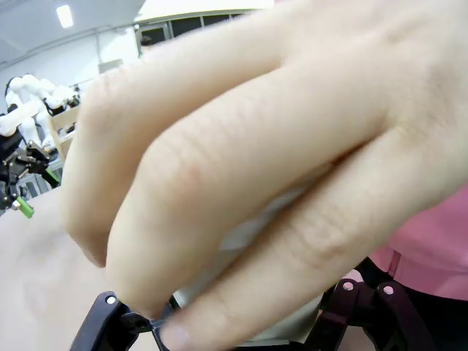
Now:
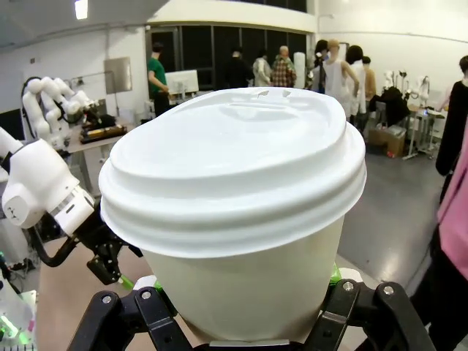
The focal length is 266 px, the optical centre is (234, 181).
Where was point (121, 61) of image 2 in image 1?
[114, 63]
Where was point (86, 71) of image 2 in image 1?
[81, 77]
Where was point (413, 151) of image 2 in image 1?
hidden
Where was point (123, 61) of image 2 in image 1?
[117, 63]
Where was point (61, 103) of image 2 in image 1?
[45, 99]
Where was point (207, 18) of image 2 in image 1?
[193, 10]
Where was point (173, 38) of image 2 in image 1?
[164, 34]
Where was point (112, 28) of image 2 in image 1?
[101, 32]
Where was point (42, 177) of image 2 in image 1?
out of view
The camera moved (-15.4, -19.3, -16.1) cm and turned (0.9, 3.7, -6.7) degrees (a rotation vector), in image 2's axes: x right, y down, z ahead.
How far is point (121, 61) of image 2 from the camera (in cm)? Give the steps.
Same point in image 1: (114, 63)
Lens distortion: too large to triangulate
Estimated depth ≈ 517.4 cm
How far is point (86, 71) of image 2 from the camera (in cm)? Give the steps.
Same point in image 1: (81, 77)
Lens distortion: too large to triangulate
Estimated depth ≈ 486.5 cm
